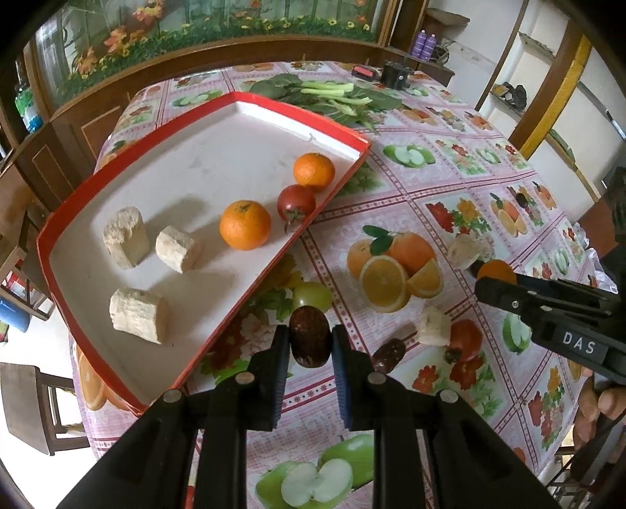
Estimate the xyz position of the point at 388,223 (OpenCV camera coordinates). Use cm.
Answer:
(7.2, -4.2, 20.7)

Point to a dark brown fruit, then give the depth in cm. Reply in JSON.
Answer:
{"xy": [309, 337], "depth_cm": 11.0}

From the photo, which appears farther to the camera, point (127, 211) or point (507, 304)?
point (127, 211)

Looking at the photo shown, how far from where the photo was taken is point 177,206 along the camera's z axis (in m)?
0.18

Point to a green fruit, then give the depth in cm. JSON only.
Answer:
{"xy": [312, 296], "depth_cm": 14.8}

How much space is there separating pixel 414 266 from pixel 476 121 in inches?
20.39

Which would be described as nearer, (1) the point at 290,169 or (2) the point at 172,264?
(2) the point at 172,264

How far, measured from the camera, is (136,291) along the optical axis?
0.376ft

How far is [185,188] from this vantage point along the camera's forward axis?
0.19m

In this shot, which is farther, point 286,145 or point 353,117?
point 353,117

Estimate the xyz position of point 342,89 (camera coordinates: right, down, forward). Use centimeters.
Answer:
(5.0, -27.4, 28.8)

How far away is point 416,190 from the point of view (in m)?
0.23

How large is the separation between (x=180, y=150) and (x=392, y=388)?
10.93 inches

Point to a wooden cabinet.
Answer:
[78, 129]

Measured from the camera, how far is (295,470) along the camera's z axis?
11.1cm

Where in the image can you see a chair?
[35,407]

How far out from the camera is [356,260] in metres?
0.18

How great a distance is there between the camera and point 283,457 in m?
0.11

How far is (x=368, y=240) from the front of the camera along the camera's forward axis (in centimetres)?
19.6

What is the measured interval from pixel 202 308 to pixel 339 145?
0.701ft

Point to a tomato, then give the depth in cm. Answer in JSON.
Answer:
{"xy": [296, 203], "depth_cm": 16.4}

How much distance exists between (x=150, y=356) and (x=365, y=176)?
0.25m
